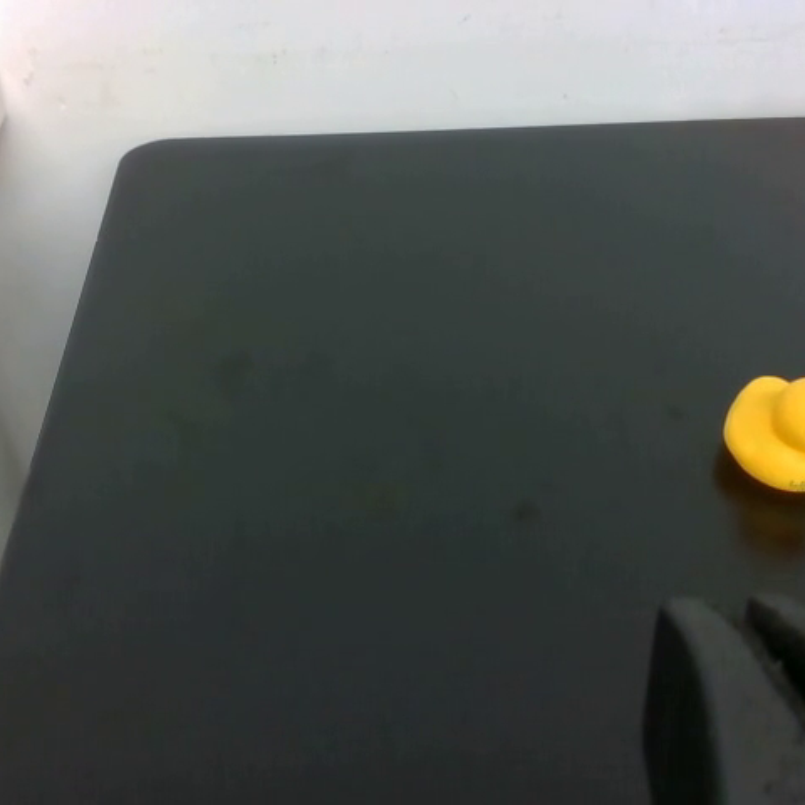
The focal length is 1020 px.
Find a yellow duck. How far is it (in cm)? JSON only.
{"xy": [787, 431], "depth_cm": 42.3}
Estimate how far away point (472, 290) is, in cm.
55.0
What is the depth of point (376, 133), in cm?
69.5
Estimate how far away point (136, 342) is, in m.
0.518
